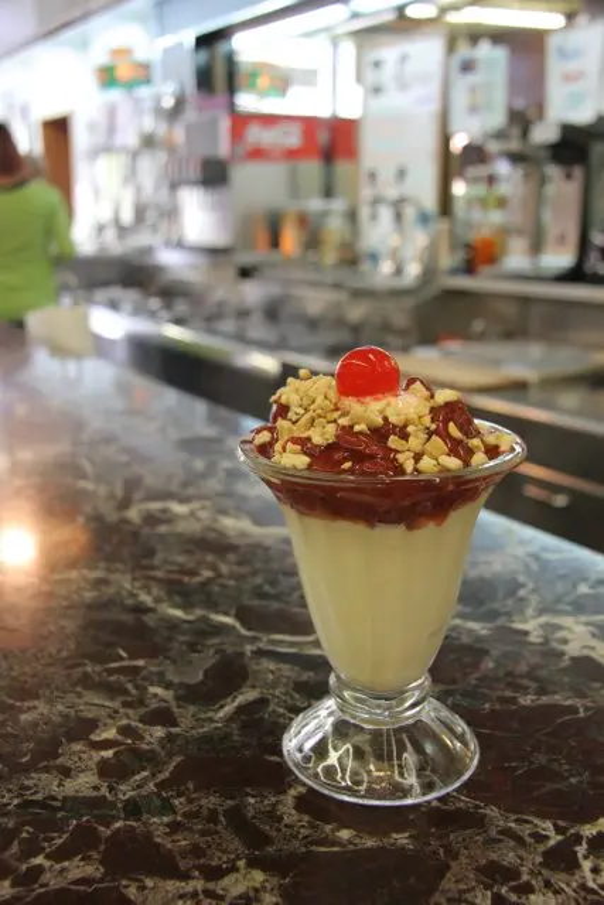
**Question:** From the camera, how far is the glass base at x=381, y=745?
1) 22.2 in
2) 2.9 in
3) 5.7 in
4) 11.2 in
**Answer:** 1)

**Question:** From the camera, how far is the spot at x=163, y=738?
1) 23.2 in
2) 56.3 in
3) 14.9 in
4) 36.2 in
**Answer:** 1)

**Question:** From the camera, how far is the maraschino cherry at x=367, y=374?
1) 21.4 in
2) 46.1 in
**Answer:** 1)

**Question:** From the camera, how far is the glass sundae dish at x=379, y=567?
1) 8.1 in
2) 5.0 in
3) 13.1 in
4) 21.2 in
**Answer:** 4)

